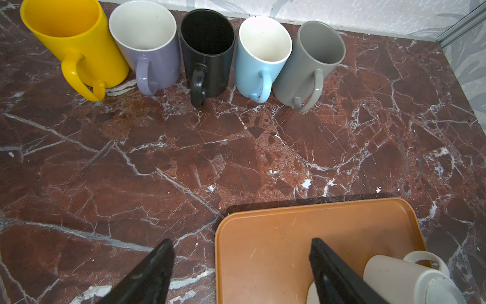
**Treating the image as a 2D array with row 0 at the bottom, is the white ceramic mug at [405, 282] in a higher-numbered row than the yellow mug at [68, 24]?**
No.

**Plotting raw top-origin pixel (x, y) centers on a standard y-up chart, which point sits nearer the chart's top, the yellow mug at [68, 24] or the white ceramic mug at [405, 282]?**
The white ceramic mug.

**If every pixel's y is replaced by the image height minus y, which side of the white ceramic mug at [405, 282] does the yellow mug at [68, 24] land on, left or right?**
Left.

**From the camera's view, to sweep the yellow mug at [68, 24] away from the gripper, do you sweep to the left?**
Yes.

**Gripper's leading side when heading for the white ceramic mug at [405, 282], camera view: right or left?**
Right.

